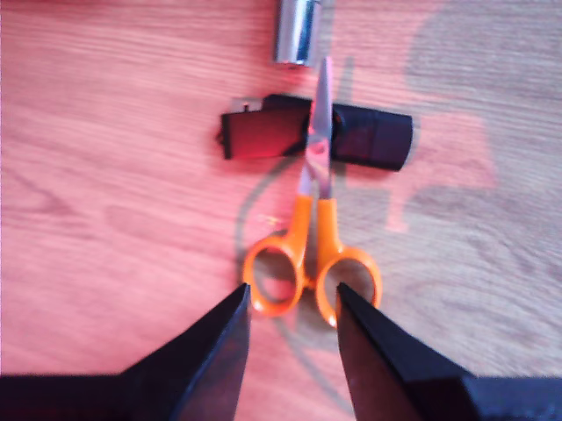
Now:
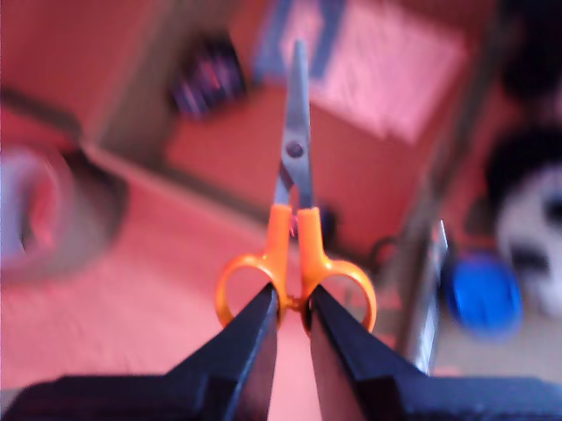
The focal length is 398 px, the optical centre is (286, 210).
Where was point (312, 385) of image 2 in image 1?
[170, 90]
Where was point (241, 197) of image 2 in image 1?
out of view
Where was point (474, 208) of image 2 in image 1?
out of view
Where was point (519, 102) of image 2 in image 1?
out of view
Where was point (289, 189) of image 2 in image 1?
moved
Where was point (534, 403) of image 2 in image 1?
on the gripper
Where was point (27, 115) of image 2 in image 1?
out of view
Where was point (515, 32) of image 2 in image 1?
out of view
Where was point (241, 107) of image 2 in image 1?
out of view
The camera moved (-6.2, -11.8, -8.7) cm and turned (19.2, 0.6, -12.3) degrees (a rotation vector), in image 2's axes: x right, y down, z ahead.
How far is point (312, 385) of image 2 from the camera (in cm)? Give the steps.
Match in image 1: (170, 90)
Lens distortion: small
Without the rotation = (170, 90) rotated by (-19.2, -0.6, 12.3) degrees = (184, 205)
Disparity in y = 205 - 385 = -180 px
Pixels from centre = 205 - 210 = -5 px
Depth = (focal length · move down - pixels from centre · move ahead) / disparity = (398 · (-11.8) - (-5) · (-8.7)) / (-180) = (-4696.4 - 43.5) / (-180) = -4739.9 / (-180) = 26.3 cm
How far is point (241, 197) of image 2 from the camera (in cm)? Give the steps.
Match in image 1: out of view, so can't triangulate
Estimated depth ≈ 30.9 cm
